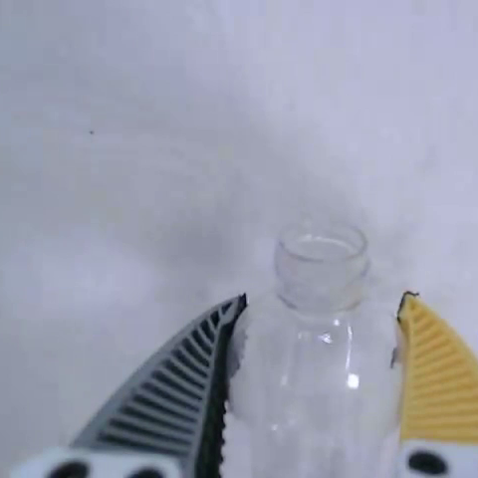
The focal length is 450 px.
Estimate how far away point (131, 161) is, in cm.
12.9
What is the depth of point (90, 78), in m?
0.124
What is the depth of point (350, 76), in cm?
12.3
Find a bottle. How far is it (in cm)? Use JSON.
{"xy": [316, 367], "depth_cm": 13.0}
